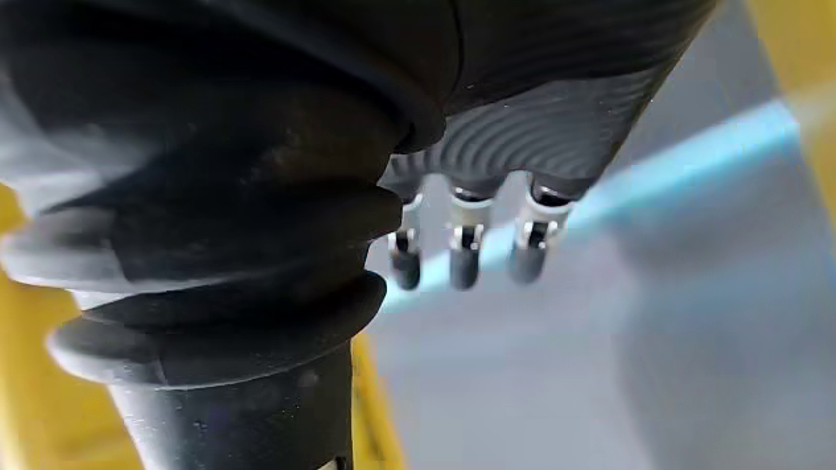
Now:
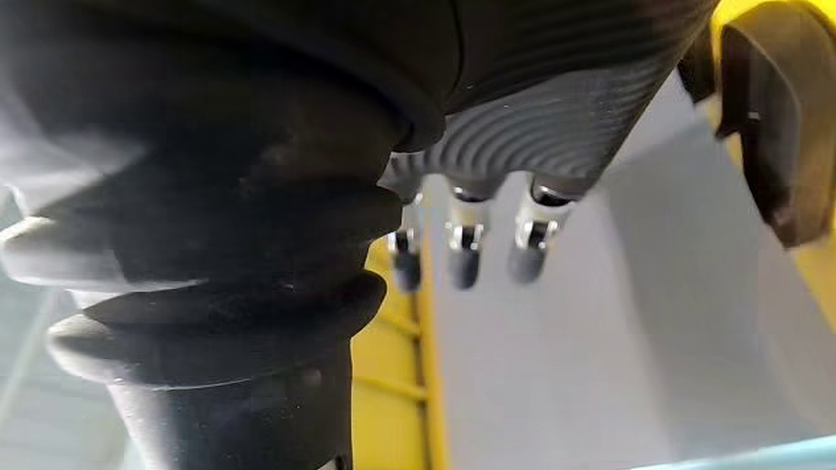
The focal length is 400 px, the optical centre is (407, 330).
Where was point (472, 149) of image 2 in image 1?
on the gripper
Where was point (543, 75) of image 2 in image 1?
on the gripper
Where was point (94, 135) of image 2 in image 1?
on the gripper
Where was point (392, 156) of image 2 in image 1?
on the gripper
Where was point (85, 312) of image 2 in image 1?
on the gripper
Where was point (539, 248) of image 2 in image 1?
on the gripper
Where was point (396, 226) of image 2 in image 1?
on the gripper
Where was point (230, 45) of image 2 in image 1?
on the gripper
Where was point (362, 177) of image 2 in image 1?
on the gripper
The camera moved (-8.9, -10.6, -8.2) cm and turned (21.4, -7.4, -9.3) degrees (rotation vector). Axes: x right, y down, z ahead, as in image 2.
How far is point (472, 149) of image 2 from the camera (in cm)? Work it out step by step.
In image 1: it moves with the camera, so can't triangulate
Depth by eye ≈ 9.1 cm
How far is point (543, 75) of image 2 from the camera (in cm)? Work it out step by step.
In image 1: it moves with the camera, so can't triangulate
Depth by eye ≈ 7.0 cm
